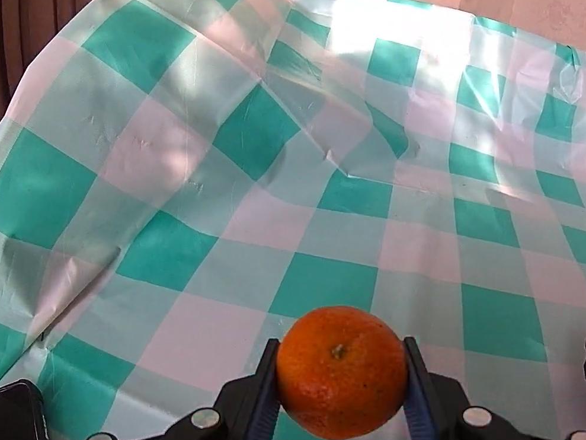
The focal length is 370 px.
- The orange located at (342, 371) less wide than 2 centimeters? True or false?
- False
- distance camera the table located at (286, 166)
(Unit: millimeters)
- 285 millimeters
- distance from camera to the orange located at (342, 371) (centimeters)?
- 9.2 centimeters
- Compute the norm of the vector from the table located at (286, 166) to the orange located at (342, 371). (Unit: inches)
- 8.8 inches
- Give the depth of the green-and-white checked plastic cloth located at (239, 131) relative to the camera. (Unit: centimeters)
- 23.9 centimeters
